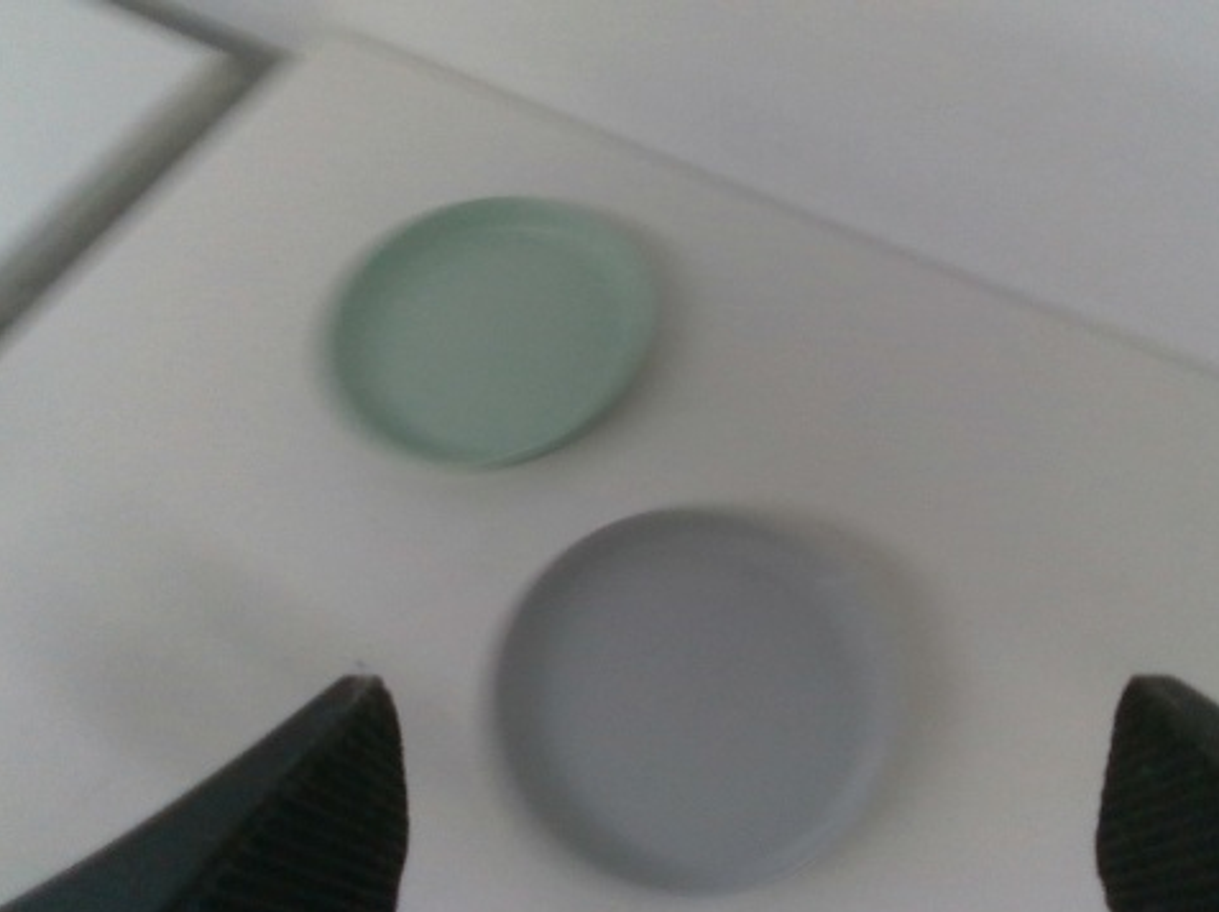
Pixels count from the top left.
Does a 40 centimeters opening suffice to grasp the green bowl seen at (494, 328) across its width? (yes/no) Yes.
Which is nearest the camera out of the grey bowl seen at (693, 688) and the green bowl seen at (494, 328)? The grey bowl.
